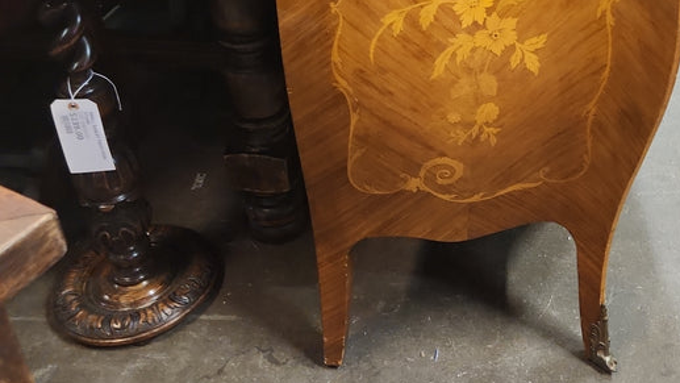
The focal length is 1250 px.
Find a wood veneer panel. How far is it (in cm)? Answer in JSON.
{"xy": [493, 51], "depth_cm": 144.3}
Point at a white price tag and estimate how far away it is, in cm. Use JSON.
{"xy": [82, 136], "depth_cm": 160.8}
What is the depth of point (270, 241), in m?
1.922
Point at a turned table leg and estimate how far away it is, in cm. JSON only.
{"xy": [245, 21], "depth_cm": 172.1}
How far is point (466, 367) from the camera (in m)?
1.716
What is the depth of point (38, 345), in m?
1.741
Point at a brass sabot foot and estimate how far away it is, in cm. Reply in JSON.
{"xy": [601, 344], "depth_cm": 169.6}
